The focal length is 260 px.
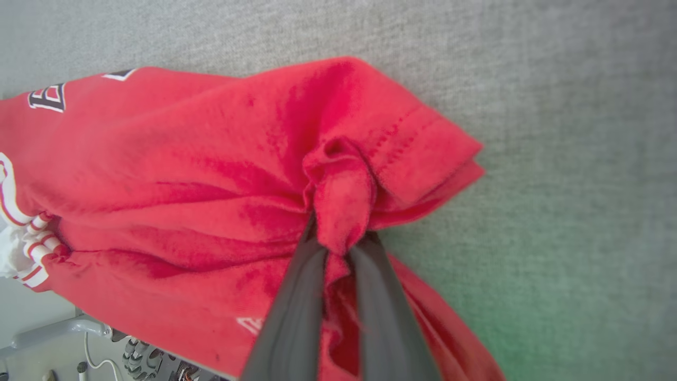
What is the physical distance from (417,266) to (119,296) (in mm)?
165

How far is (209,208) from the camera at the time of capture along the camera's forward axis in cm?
10.7

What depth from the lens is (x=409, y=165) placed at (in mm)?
76

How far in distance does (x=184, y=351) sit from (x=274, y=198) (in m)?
0.097

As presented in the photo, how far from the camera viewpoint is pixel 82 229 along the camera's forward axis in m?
0.157

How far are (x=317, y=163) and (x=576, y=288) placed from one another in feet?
0.282

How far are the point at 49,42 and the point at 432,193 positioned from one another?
27.2 centimetres

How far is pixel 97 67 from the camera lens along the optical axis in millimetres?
146

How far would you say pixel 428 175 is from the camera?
0.075 m

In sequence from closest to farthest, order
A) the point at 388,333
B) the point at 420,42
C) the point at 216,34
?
the point at 388,333
the point at 420,42
the point at 216,34

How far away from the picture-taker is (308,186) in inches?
3.58

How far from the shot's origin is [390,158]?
3.05 inches

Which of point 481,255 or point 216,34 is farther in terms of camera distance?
point 216,34

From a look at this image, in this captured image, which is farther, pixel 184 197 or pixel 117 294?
pixel 117 294

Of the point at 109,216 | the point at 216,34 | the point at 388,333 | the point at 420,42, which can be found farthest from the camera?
the point at 109,216

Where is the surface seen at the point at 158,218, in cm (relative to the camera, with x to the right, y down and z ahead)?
(-8.3, 1.5, 12.0)

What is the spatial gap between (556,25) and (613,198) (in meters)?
0.049

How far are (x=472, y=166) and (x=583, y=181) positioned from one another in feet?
0.096

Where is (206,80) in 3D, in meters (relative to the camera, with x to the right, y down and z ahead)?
(-0.055, -0.045, 0.108)

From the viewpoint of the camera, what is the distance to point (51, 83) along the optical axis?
171 millimetres

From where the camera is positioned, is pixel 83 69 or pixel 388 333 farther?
pixel 83 69

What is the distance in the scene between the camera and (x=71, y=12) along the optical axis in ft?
0.514

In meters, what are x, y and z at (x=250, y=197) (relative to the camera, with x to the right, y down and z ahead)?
(-0.033, 0.004, 0.101)
